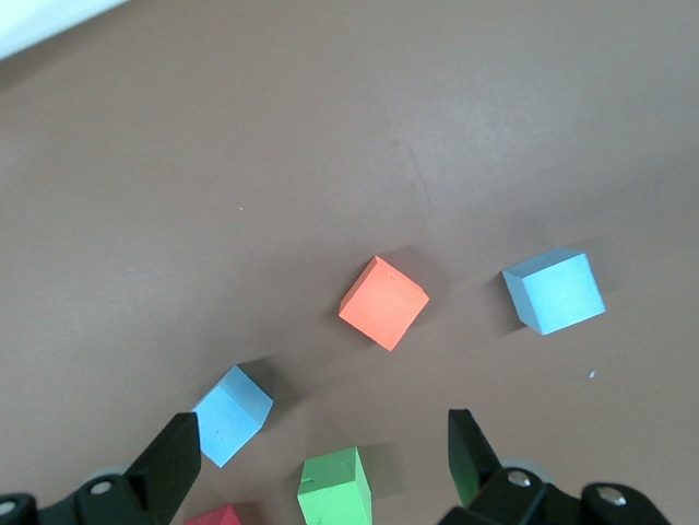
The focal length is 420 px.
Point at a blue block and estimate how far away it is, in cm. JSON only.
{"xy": [552, 287], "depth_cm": 38.2}
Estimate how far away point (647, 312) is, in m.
0.441
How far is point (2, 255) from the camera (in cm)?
44.9
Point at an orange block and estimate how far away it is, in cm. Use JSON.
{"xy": [384, 301], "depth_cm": 38.6}
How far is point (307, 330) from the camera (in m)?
0.452
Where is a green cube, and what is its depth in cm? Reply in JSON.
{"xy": [333, 491], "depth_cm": 40.6}
